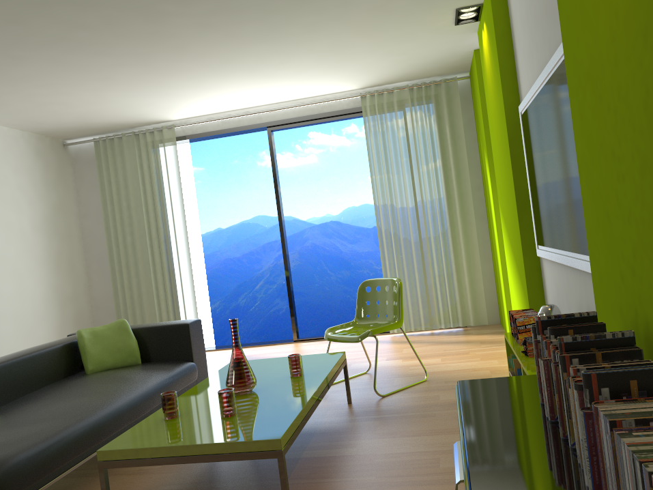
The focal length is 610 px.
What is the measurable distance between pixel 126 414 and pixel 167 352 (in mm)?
1121

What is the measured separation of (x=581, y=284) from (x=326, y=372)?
1.48 meters

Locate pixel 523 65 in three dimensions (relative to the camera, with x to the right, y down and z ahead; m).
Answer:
(1.17, -1.07, 3.57)

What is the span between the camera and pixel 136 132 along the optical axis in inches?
270

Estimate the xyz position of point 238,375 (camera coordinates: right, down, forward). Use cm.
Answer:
(-46, 69, 320)

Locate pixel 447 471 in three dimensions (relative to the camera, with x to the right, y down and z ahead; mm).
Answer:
(549, 1022, 2744)

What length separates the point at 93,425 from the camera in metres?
3.12

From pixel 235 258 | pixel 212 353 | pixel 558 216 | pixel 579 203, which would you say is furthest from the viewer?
pixel 235 258

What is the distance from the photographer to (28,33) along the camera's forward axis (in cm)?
382

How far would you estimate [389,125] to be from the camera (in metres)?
6.34

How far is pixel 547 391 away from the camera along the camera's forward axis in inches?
60.2

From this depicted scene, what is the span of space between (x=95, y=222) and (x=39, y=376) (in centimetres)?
350

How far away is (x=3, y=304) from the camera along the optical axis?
5.80 m

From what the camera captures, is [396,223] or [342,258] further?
[342,258]

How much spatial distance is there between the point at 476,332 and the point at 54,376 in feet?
12.7

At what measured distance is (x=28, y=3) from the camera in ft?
11.1

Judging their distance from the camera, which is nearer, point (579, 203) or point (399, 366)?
point (579, 203)

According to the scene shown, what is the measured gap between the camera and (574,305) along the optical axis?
298cm

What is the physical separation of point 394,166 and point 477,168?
872mm

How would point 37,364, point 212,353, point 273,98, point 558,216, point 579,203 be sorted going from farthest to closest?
point 212,353 → point 273,98 → point 37,364 → point 558,216 → point 579,203

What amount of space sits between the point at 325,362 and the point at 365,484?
1.14m

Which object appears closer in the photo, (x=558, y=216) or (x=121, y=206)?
(x=558, y=216)

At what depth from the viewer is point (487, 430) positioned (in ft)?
5.03
